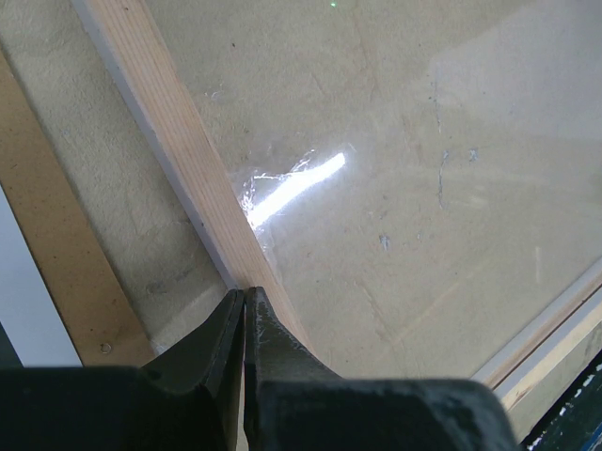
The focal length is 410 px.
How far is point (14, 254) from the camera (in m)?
0.13
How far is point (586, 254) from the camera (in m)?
0.29
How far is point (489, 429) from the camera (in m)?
0.03
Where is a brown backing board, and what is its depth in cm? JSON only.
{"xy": [100, 319], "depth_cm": 14.3}
